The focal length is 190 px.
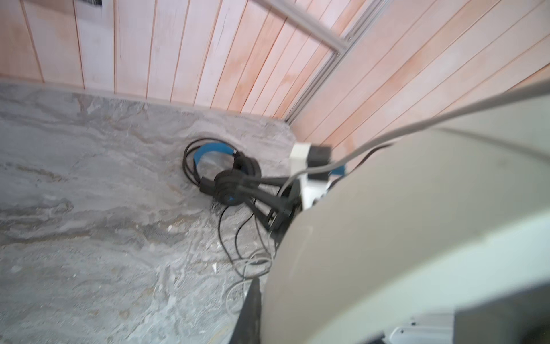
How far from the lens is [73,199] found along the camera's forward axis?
37.2 cm

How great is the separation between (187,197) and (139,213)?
10.8 centimetres

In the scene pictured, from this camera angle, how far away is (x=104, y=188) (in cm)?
40.7

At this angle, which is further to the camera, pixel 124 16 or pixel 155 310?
pixel 124 16

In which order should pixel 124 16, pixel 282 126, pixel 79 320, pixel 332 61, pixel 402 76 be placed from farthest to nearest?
pixel 282 126
pixel 332 61
pixel 402 76
pixel 124 16
pixel 79 320

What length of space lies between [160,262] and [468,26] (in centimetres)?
96.2

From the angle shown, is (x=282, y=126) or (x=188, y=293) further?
(x=282, y=126)

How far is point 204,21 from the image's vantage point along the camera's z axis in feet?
1.688

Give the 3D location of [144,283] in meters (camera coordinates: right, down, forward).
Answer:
(-0.236, 0.188, 0.365)

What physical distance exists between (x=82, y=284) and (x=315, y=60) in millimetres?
920

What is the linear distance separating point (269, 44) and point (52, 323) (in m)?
0.788

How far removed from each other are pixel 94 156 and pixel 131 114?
6.03 inches

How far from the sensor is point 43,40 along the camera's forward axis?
0.412m

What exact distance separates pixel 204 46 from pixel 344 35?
0.530 meters

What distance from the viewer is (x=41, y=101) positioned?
426 mm

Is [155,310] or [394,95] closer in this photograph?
[155,310]

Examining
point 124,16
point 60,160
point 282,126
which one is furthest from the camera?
point 282,126

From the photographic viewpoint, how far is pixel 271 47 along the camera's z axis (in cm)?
65.9

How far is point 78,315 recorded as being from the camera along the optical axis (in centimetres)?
30.3

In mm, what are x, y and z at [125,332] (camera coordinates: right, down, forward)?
(-239, 241, 319)

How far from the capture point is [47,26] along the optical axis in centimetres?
40.0

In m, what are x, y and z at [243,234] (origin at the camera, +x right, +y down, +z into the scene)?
(-0.071, 0.145, 0.526)

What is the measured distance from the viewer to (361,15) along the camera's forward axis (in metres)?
0.695
